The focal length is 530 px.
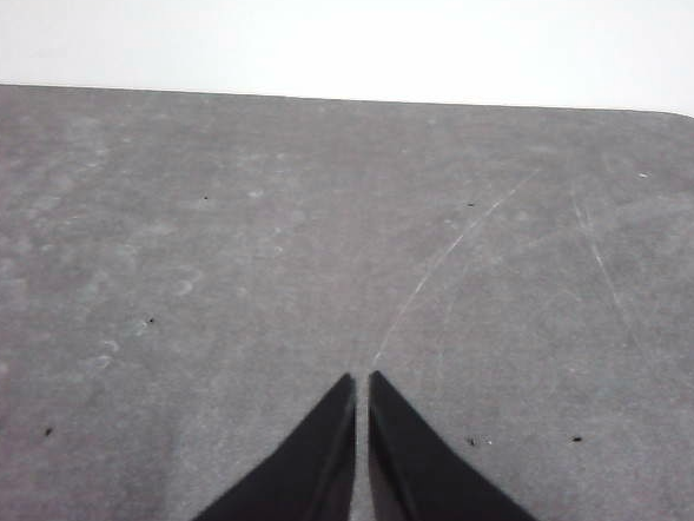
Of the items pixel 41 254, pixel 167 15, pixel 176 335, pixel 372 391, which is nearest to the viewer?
pixel 372 391

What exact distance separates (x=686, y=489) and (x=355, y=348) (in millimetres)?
172

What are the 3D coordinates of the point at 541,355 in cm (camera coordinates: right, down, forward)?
(11.3, 5.5, 30.7)

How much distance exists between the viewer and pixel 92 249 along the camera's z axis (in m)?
0.375

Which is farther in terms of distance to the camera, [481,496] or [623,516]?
[623,516]

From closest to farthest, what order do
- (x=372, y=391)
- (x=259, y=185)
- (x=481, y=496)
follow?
(x=481, y=496) < (x=372, y=391) < (x=259, y=185)

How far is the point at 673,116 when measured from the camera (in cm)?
70.4

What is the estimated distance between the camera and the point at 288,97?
2.252 feet

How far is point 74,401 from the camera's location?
0.264m

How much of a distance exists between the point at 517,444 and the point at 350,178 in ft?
0.991

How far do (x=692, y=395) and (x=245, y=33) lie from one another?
23.22 inches

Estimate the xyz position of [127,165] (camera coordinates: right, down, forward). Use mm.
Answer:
(-200, -87, 492)

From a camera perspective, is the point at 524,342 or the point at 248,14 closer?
the point at 524,342

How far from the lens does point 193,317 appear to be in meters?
0.319

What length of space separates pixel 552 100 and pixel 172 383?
61.2cm

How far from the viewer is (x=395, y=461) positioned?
8.3 centimetres

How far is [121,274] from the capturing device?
1.157 ft

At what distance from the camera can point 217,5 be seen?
2.074ft

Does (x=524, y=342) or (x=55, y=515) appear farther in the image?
(x=524, y=342)

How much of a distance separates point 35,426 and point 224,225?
7.74 inches

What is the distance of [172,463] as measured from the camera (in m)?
0.237

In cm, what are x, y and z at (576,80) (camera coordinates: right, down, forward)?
(29.4, -23.0, 67.7)

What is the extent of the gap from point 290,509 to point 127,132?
0.556 metres
